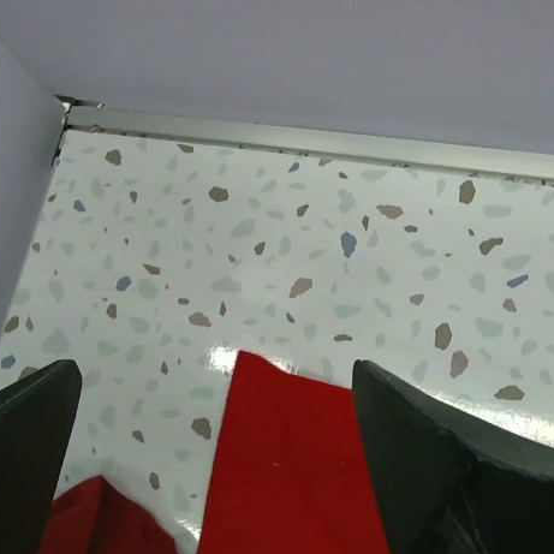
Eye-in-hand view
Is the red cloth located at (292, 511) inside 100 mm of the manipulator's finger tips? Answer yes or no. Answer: No
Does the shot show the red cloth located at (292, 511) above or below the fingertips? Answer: Below
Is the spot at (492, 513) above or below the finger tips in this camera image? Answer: Below
